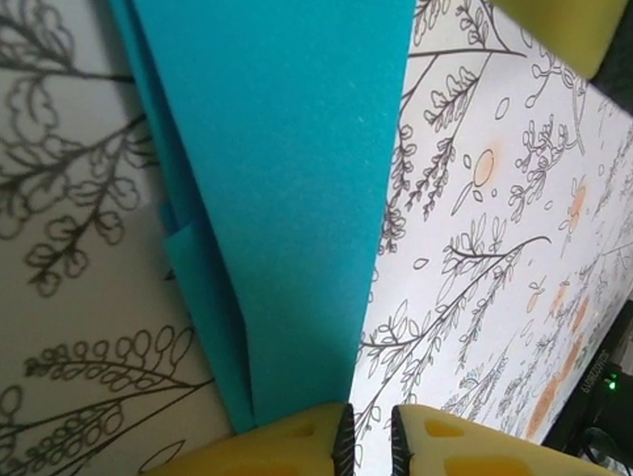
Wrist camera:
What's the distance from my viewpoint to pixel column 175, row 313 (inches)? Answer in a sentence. The camera is 2.5 inches from pixel column 175, row 313.
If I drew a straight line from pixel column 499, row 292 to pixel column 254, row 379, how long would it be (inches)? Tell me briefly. Around 4.0 inches.
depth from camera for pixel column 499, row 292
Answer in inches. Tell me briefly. Looks like 6.0 inches.
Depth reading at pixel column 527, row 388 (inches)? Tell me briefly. Around 8.9 inches.
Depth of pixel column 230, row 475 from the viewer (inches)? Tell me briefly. 2.8 inches, roughly.
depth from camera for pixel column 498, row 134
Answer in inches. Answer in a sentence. It's 4.5 inches away.
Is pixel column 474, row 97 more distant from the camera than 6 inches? No.
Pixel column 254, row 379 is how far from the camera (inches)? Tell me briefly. Around 3.0 inches.
